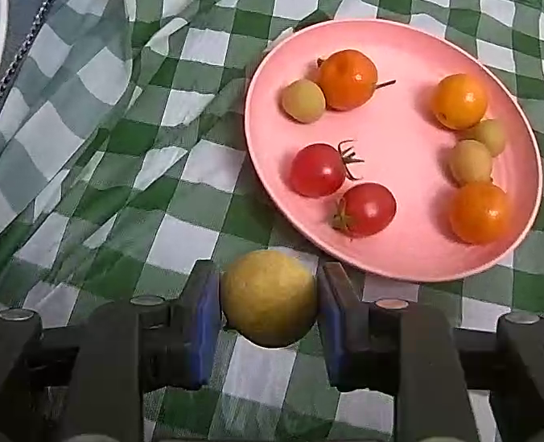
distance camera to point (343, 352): 3.9 in.
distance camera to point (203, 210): 13.6 in.
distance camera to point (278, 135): 14.6 in.
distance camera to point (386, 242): 13.9 in.
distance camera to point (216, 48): 16.0 in.
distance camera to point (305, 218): 13.5 in.
